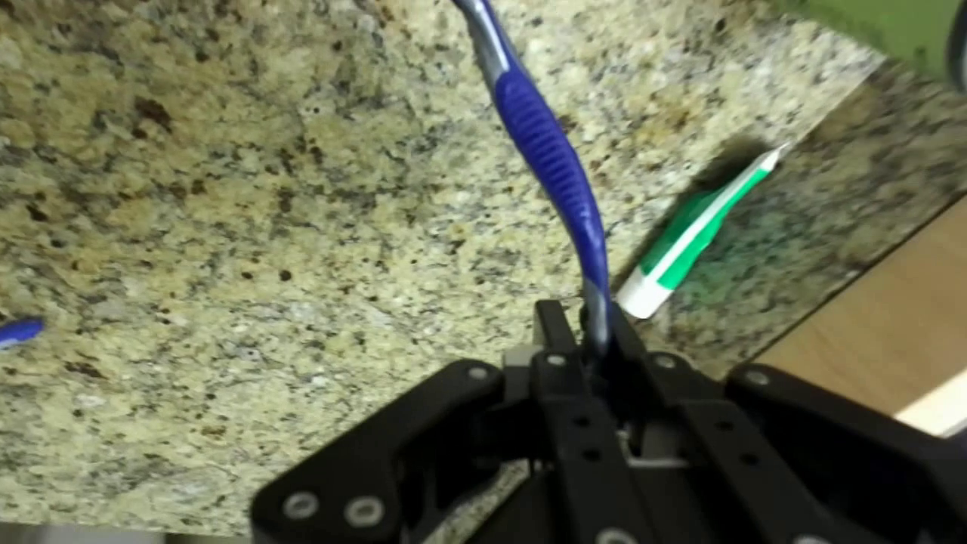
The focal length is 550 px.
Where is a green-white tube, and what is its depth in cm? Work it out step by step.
Pixel: (684, 242)
Edge pixels: (683, 206), (715, 233)
Size in the image = sqrt((715 - 683)^2 + (233 - 206)^2) = 42 px
True size ≈ 2.2 cm
Distance from the camera = focal length * true size / size in the image = 550 * 2.2 / 42 = 28.8 cm
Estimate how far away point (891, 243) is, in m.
0.25
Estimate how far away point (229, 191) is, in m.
0.23
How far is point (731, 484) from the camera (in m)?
0.08
